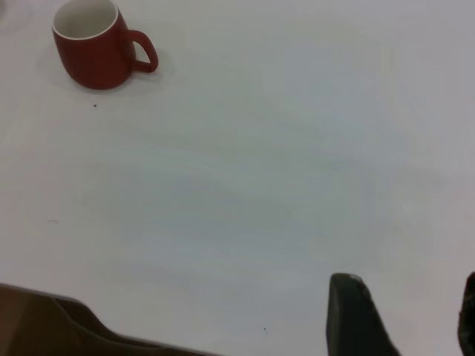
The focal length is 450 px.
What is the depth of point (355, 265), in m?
0.472
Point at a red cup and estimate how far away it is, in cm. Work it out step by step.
Location: (93, 55)
Edge pixels: (60, 57), (129, 29)
Span in pixels = √((129 − 60)² + (57 − 29)²) = 74 px
Real span ≈ 9.1 cm
Depth = focal length × real span / span in pixels = 450 × 9.1 / 74 = 55.3 cm
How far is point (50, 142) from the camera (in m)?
0.560
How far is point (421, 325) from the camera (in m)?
0.442
